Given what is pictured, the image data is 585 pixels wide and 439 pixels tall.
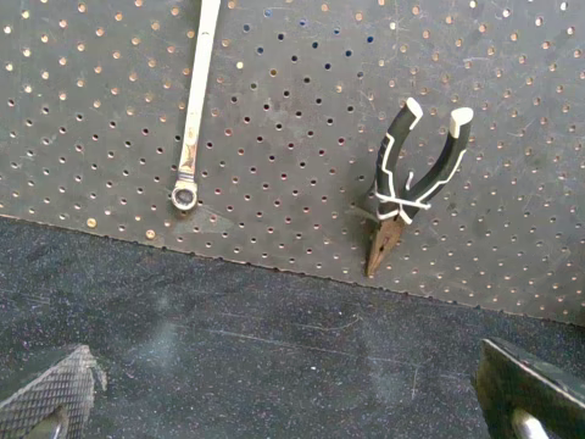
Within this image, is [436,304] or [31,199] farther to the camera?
[436,304]

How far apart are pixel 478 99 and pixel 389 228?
124mm

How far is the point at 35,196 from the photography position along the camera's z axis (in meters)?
0.334

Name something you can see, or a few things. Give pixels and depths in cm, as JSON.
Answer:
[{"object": "pegboard", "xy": [38, 110], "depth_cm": 30.3}, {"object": "silver wrench", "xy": [193, 110], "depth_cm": 30.4}]

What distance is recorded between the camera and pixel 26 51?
0.285m

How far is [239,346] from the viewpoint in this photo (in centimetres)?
28.7

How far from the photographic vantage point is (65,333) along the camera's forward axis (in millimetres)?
258

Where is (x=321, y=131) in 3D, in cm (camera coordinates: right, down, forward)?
(2.3, -7.1, 32.2)

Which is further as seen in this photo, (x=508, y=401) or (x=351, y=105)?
(x=351, y=105)

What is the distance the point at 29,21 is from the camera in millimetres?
277

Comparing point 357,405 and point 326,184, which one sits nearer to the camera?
point 357,405

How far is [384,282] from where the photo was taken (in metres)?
0.388

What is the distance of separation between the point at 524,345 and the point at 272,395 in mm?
250

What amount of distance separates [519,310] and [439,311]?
0.284 ft

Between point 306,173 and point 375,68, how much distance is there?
0.320 ft

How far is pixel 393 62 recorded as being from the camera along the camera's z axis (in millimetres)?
301

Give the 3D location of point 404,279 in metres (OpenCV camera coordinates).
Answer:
(0.108, 0.059, 0.388)

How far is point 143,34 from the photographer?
0.285m
